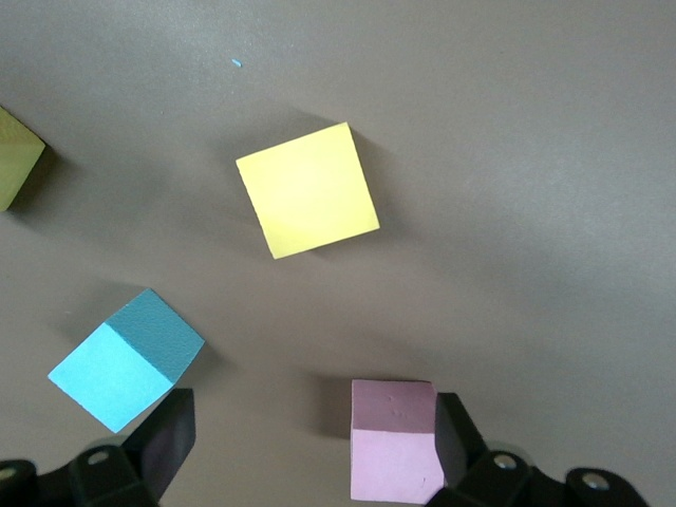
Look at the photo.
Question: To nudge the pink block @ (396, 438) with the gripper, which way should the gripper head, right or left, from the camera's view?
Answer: right

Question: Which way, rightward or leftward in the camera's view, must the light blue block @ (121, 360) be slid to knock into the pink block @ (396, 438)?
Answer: rightward

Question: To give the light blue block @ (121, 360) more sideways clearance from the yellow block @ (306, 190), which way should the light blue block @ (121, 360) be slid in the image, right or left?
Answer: left

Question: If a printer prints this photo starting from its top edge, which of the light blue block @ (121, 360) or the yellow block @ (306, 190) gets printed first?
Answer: the yellow block

